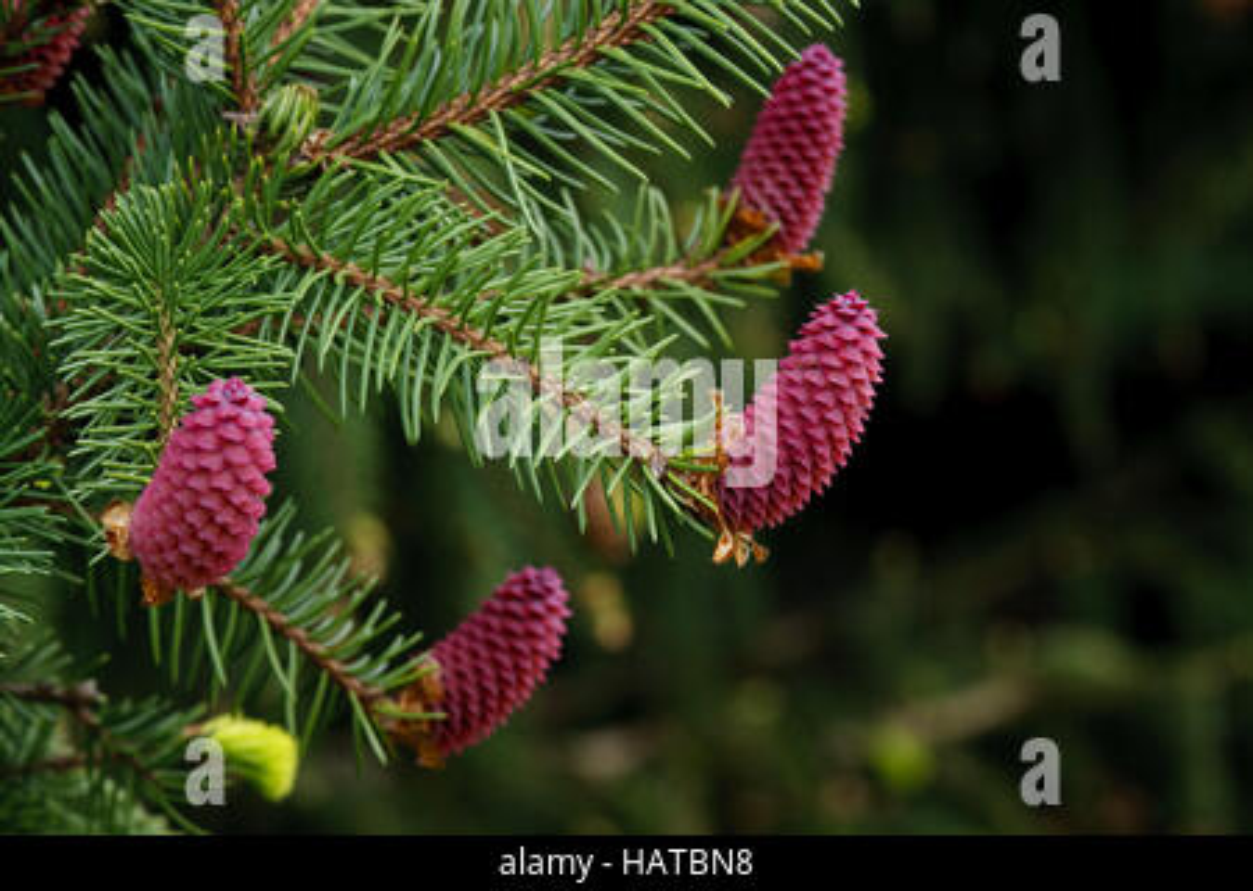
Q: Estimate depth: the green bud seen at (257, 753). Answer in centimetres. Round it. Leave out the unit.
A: 37
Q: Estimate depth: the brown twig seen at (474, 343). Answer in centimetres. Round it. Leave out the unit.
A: 33
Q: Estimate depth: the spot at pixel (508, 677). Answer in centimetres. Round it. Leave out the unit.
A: 34
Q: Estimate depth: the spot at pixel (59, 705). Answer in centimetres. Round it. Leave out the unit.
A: 37
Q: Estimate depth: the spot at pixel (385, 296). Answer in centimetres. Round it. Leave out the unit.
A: 33
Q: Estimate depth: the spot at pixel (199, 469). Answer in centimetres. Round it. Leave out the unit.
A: 28
